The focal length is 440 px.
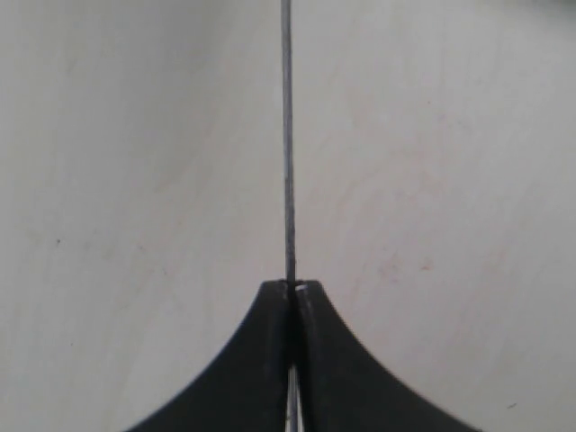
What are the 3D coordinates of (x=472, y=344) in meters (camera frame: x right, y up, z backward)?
(0.074, -0.059, -0.177)

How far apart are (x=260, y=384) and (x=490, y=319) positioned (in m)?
0.13

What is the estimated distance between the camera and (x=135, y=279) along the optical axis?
0.715 feet

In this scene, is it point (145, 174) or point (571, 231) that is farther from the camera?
point (145, 174)

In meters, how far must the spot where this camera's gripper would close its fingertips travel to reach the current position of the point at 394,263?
0.07

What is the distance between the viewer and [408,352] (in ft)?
0.61

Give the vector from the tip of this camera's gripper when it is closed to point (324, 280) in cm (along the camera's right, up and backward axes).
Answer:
(1.5, -0.4, -7.0)

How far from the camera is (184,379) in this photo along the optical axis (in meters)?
0.22

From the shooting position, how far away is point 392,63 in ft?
0.54

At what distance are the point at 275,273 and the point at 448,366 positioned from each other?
8.0 centimetres

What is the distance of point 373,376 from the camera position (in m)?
0.07

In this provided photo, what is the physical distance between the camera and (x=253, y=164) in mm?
188

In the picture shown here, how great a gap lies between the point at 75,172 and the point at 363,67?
0.473ft

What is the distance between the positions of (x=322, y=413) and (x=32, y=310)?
0.760ft

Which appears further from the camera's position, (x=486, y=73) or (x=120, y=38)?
(x=120, y=38)

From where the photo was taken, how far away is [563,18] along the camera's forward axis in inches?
5.79

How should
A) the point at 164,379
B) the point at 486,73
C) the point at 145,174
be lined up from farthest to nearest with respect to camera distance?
the point at 164,379
the point at 145,174
the point at 486,73

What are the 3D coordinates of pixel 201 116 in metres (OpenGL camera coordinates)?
(-0.037, 0.034, -0.191)

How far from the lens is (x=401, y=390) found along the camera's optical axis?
0.07 meters

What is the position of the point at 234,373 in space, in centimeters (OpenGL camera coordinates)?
(-0.9, -3.0, -7.4)

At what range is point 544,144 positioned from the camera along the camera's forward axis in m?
0.16

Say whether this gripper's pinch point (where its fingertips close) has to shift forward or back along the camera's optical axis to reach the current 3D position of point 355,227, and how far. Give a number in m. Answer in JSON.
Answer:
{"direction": "forward", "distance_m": 0.062}

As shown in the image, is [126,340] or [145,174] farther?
[126,340]

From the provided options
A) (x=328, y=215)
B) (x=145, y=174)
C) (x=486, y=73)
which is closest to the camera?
(x=486, y=73)

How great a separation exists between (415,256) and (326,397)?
120mm

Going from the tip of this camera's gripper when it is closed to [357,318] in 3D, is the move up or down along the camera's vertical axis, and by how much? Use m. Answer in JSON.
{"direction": "down", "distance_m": 0.020}

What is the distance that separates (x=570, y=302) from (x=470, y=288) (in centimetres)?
3.4
